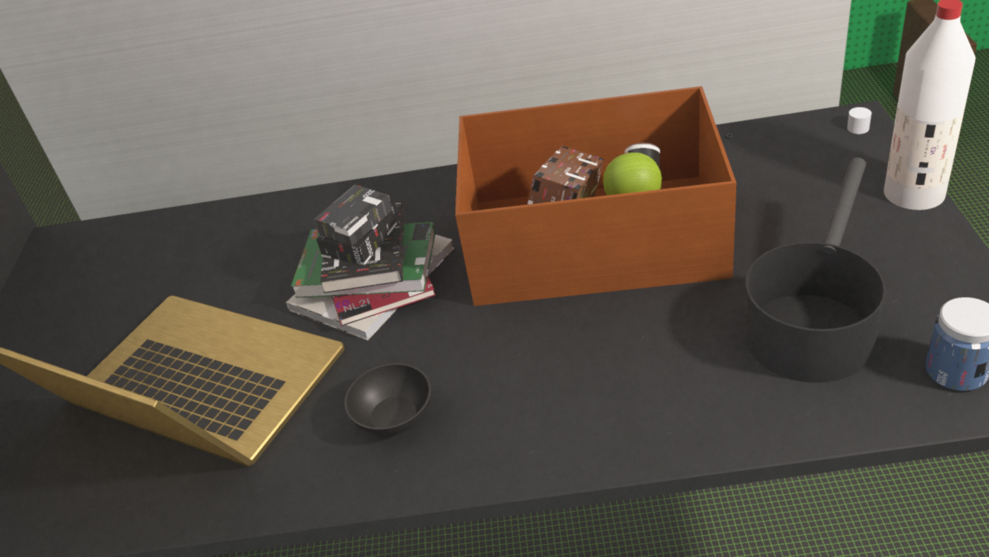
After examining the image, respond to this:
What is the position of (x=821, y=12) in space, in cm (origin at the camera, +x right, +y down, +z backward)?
(61.1, -49.8, -175.8)

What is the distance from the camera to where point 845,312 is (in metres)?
1.28

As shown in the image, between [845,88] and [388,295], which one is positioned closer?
[388,295]

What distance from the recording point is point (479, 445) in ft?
3.92

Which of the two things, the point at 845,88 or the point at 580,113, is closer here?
the point at 580,113

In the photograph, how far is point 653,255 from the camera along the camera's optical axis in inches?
52.58

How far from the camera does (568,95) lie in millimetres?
1837

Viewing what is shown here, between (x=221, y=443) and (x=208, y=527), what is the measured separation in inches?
4.13

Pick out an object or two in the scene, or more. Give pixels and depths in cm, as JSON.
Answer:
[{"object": "jar", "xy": [960, 345], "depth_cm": 110.8}, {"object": "cylinder", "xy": [859, 120], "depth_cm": 157.5}]

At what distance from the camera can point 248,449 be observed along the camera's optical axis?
122.8 cm

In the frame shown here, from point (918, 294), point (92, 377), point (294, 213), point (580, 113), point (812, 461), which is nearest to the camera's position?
point (812, 461)

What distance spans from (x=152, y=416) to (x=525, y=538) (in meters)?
1.03

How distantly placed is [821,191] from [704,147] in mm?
205

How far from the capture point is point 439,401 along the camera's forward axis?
1261mm

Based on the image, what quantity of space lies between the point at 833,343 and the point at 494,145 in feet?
2.05

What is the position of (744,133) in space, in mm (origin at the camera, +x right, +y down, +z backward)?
(435, -252, -1638)

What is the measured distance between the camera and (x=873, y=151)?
5.081ft

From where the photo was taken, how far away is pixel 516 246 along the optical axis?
1323 millimetres
